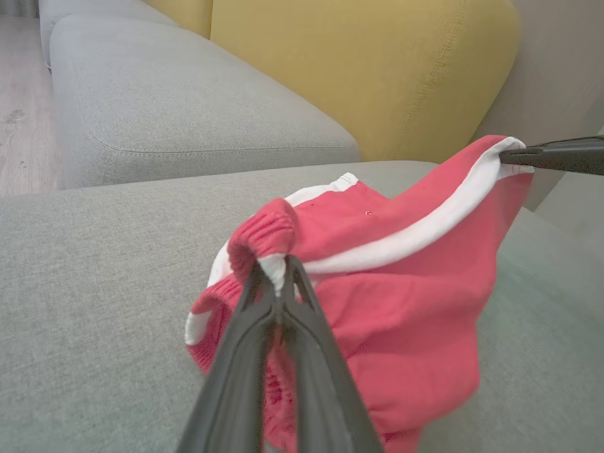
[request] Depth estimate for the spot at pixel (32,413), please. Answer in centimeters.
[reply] 11.8 cm
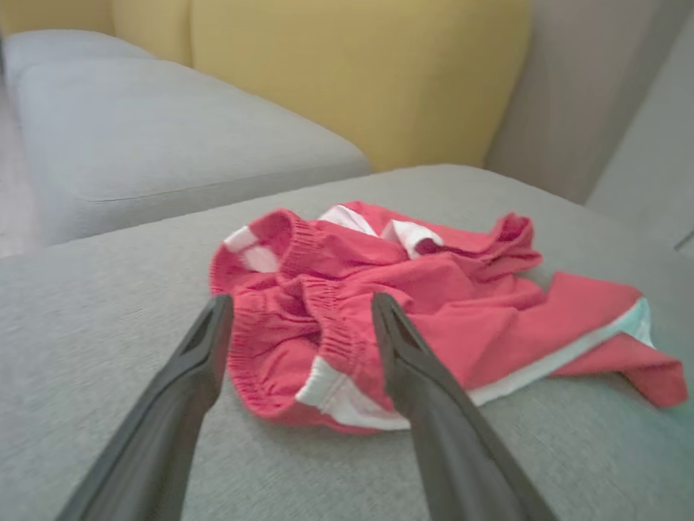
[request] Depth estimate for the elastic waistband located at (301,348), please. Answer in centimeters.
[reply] 17.8 cm
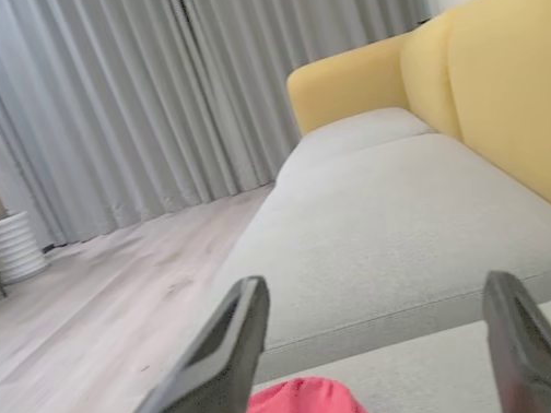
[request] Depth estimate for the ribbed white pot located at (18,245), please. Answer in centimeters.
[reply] 334.3 cm
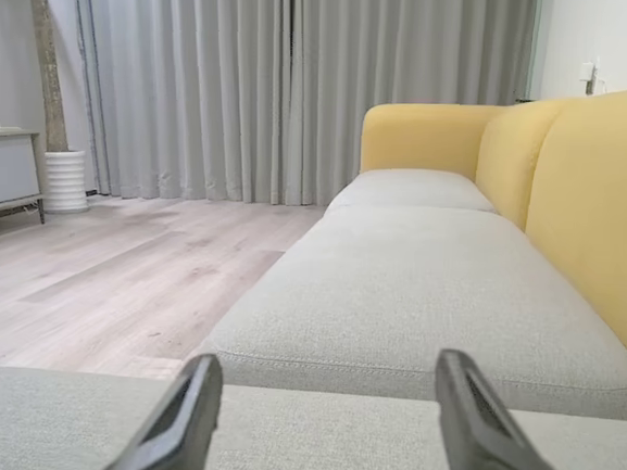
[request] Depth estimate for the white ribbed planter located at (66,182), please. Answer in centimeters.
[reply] 331.1 cm
